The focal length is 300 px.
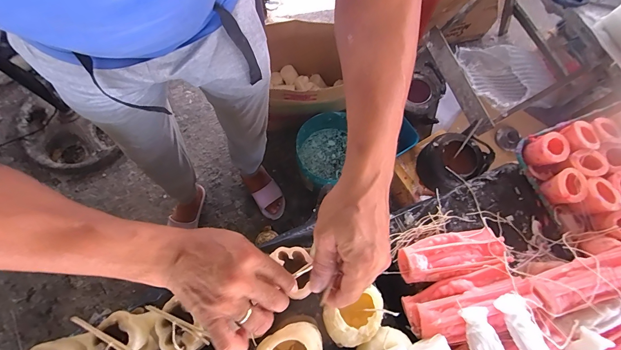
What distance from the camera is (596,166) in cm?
48.1

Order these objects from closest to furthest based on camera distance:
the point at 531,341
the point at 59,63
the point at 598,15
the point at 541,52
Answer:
the point at 531,341 → the point at 59,63 → the point at 598,15 → the point at 541,52

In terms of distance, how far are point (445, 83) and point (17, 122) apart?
170.2cm

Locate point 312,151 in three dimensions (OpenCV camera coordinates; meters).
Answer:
(0.006, -0.084, 1.095)

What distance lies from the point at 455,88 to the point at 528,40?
0.467m

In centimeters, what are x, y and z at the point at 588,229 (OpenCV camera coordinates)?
(43.4, 8.5, 46.6)

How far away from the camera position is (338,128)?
3.632 feet

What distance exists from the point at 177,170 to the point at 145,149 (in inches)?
8.23

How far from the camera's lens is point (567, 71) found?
1.152 m

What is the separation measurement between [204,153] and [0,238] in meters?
1.014

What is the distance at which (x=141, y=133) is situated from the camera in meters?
0.638

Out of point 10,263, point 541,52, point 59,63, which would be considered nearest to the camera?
point 10,263

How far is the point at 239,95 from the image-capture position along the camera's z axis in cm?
60.7

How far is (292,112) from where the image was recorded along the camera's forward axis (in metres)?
1.085

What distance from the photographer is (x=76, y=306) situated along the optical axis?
41.34 inches

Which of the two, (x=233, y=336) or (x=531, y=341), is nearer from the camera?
(x=233, y=336)

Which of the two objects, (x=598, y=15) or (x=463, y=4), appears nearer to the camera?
(x=598, y=15)

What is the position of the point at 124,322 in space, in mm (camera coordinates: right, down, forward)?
(-230, 182, 379)

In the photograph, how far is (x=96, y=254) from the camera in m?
0.278

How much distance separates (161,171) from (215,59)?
467 millimetres

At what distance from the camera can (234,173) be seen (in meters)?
1.216

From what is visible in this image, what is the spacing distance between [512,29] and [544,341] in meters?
1.450
